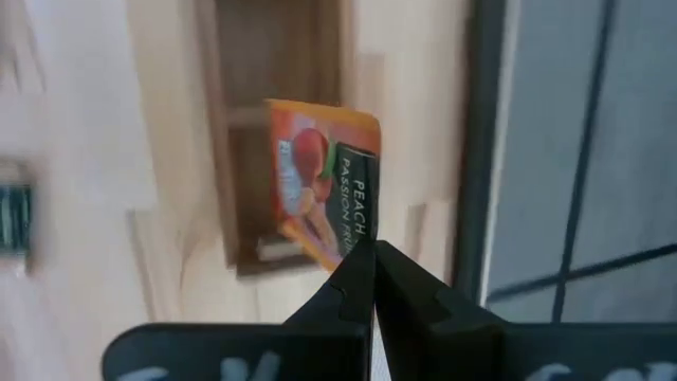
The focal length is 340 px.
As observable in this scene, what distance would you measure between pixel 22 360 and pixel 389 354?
0.247m

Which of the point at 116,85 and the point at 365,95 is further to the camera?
the point at 365,95

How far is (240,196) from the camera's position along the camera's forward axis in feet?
0.742

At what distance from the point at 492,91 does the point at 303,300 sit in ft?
0.716

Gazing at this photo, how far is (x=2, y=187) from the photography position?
181 millimetres

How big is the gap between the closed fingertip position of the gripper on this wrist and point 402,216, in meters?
0.178

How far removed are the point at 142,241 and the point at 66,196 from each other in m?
0.048

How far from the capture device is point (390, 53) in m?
0.244

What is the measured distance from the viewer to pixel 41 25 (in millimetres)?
174

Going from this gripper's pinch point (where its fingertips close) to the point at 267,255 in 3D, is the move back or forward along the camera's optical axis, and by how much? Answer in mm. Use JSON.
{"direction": "forward", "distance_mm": 78}

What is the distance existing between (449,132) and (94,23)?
0.795 feet

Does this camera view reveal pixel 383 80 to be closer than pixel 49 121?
No

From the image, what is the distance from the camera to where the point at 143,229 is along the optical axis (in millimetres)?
214

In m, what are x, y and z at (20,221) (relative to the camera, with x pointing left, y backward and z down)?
(0.176, -0.188, 0.016)

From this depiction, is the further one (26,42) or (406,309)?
(26,42)

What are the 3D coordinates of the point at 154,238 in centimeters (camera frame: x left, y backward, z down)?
(11.8, -21.8, 2.9)

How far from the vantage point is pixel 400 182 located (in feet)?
0.898

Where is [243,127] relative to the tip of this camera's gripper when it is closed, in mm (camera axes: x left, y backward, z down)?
(71, -108, -60)

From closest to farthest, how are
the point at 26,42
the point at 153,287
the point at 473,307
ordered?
the point at 473,307 → the point at 26,42 → the point at 153,287

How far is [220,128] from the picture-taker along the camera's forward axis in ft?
0.701

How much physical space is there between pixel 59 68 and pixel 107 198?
73mm

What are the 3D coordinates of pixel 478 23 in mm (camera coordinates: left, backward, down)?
(-102, -251, -124)

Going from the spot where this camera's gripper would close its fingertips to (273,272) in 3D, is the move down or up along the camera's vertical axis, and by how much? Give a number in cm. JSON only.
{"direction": "down", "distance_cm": 2.4}

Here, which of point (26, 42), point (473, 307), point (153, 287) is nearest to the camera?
point (473, 307)

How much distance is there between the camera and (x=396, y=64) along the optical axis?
0.811ft

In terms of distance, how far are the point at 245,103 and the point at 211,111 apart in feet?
0.071

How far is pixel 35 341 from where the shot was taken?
8.16 inches
